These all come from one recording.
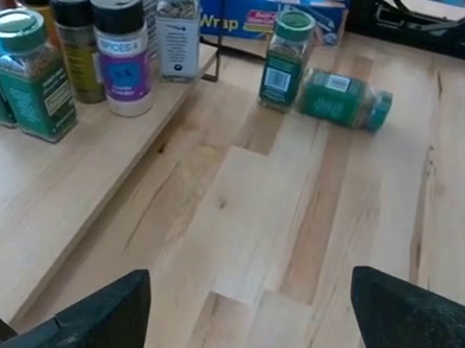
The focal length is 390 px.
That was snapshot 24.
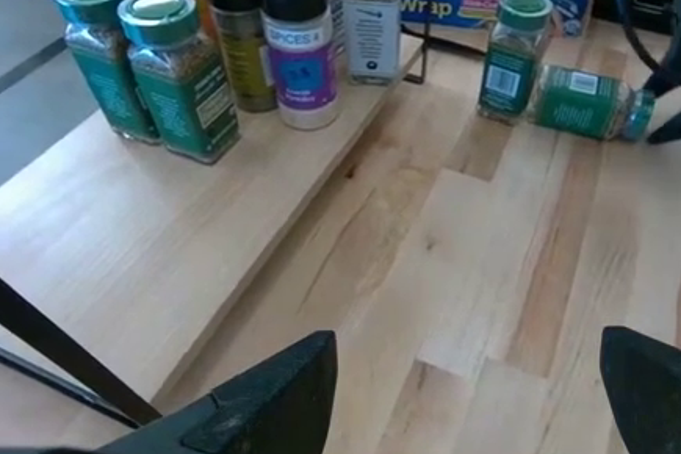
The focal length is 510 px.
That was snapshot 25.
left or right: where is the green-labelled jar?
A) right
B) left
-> A
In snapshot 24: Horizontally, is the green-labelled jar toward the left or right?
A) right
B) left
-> A
